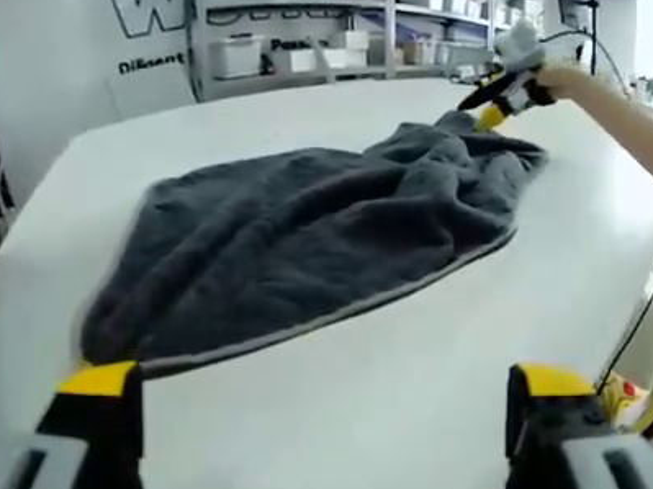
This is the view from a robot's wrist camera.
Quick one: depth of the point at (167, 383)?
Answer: 0.189 metres
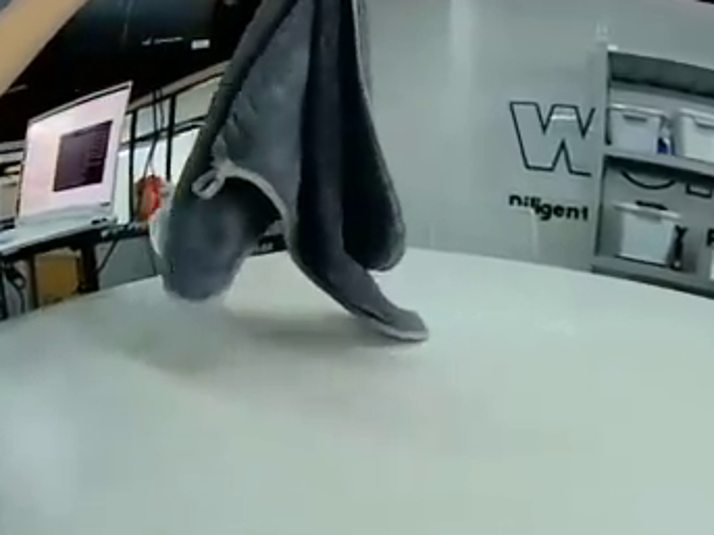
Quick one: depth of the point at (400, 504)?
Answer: 0.192 metres
